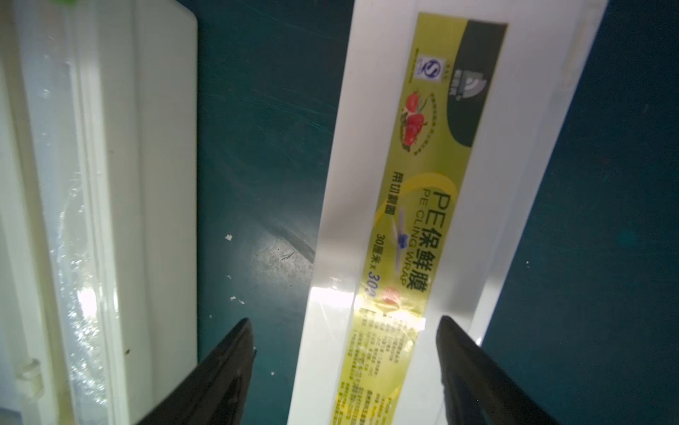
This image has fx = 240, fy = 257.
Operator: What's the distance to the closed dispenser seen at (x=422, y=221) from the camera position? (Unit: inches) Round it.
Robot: around 4 in
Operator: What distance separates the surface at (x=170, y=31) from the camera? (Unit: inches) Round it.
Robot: around 6 in
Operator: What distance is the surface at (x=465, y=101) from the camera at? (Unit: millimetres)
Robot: around 89 mm
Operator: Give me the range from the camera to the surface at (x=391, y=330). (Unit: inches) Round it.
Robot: around 4 in
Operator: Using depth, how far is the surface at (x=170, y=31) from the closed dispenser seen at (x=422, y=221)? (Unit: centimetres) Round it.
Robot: around 19 cm
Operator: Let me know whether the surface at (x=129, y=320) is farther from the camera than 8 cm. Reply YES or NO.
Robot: YES
